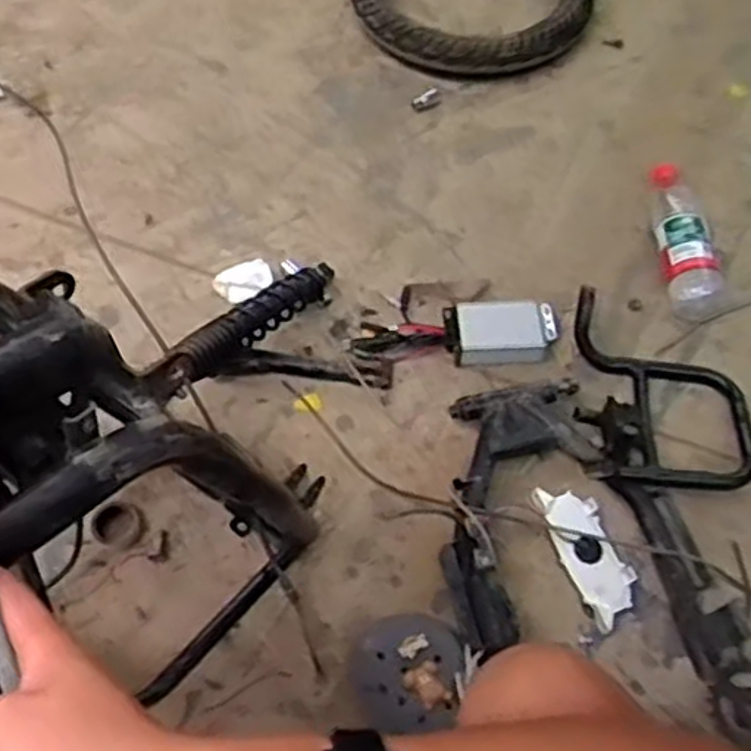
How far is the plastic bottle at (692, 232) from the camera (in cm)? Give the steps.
Endpoints: (662, 163), (705, 318)
Physical span ~ 20.2 cm
Span in the image = sqrt((705 - 662)**2 + (318 - 163)**2) = 161 px
Focal length ~ 910 px
Distance from the camera = focal length * physical span / span in the image = 910 * 20.2 / 161 = 114.2 cm
